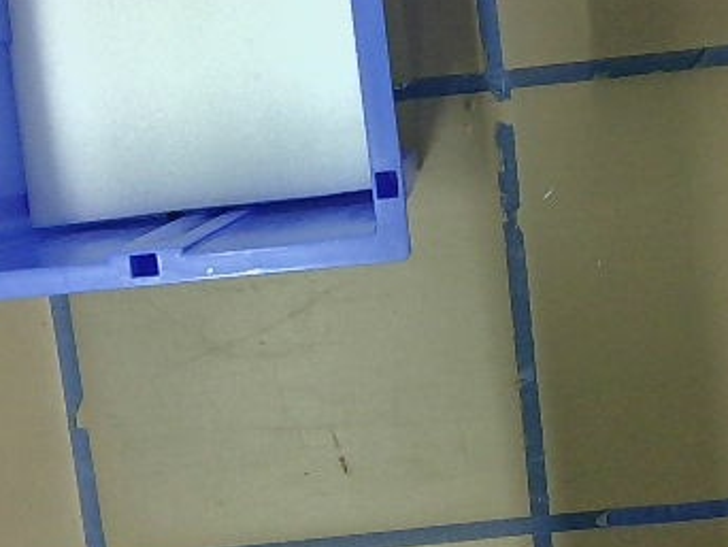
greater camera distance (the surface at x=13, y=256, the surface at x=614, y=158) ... The surface at x=614, y=158
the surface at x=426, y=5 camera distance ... 491 millimeters
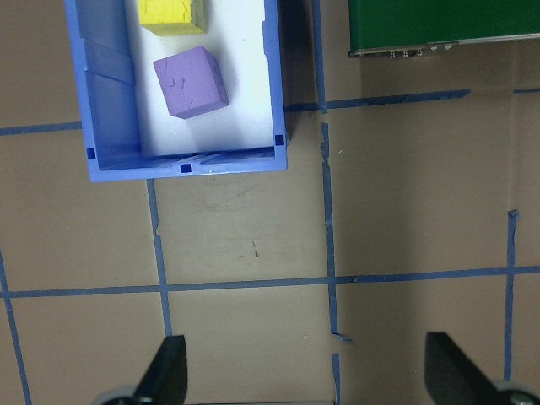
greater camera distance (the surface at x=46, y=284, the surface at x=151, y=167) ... The surface at x=46, y=284
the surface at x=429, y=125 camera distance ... 498 millimeters
